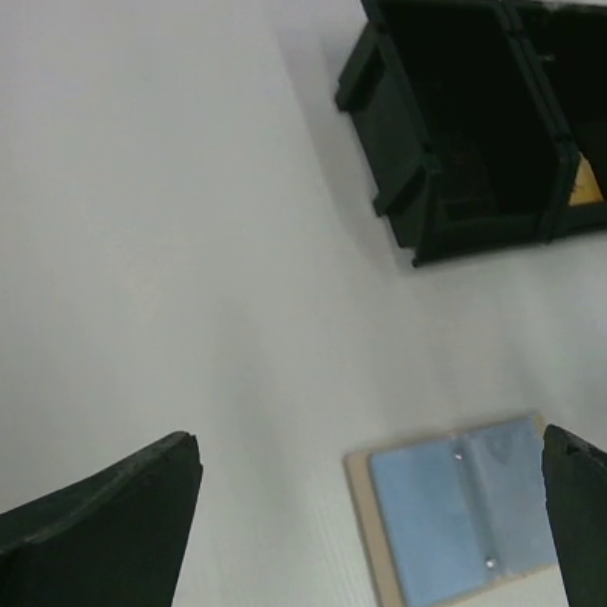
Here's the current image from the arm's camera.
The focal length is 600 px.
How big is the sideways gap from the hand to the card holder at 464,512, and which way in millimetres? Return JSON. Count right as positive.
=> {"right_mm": 63}
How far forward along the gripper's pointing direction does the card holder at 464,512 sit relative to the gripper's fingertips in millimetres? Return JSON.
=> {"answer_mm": 96}
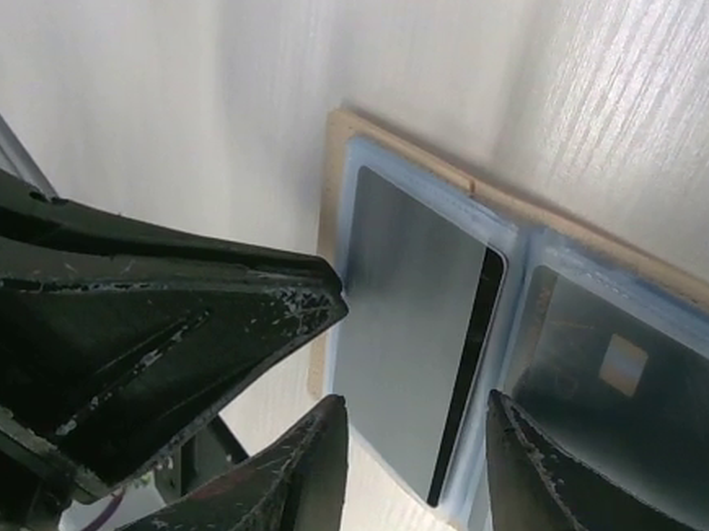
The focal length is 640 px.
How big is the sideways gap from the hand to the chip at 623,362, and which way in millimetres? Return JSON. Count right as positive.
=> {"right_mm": 41}
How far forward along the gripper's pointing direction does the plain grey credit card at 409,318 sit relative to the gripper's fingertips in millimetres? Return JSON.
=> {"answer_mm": 33}
